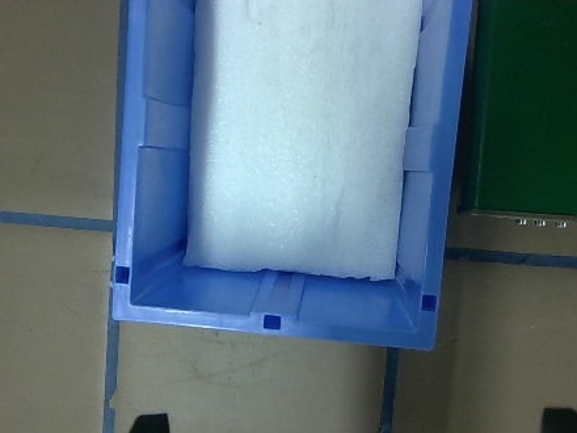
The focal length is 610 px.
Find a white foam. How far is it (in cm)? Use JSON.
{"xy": [307, 22], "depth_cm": 46.5}
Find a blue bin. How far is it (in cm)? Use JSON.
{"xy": [156, 289], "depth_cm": 41.5}
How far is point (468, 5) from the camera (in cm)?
35.8
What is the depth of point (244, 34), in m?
0.47
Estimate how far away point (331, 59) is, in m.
0.47
